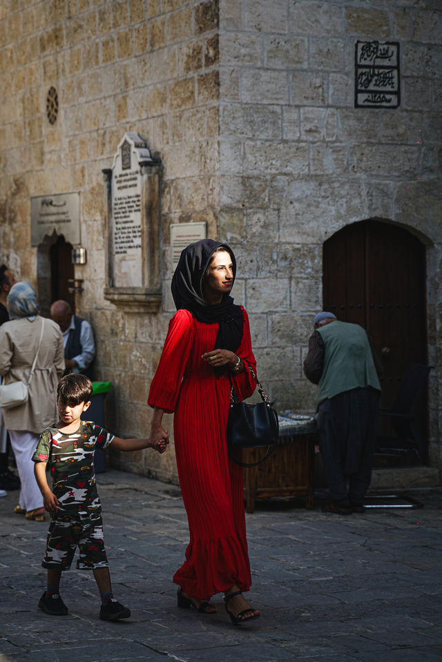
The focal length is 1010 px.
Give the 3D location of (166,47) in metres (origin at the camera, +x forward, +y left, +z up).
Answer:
(9.08, 0.49, 2.53)

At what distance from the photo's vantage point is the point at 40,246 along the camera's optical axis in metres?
11.7

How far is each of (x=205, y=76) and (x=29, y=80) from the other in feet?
12.7

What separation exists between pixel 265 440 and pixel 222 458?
0.24 metres

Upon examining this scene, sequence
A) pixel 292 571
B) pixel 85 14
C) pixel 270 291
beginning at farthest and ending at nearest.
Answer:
pixel 85 14 → pixel 270 291 → pixel 292 571

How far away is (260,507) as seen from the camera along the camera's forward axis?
26.6ft

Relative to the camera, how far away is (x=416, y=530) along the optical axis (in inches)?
288

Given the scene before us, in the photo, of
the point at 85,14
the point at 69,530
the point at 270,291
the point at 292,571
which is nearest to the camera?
the point at 69,530

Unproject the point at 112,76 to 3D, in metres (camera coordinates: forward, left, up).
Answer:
(9.97, 1.07, 2.50)

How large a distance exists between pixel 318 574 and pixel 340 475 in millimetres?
2002

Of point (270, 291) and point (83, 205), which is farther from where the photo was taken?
point (83, 205)

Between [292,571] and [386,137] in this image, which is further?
[386,137]

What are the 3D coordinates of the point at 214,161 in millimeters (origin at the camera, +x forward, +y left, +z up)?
(8469, 55, 1418)

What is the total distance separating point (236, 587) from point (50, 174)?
7359 mm

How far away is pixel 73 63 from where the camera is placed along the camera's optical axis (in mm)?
10727

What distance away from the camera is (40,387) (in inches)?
308

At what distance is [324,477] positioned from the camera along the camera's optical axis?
28.9ft

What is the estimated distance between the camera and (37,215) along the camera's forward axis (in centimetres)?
1165

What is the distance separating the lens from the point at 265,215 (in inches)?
337

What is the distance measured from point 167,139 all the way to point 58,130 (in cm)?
241

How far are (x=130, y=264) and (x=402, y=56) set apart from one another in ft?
10.2

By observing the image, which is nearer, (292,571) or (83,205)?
(292,571)

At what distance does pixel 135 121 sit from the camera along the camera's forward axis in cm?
962
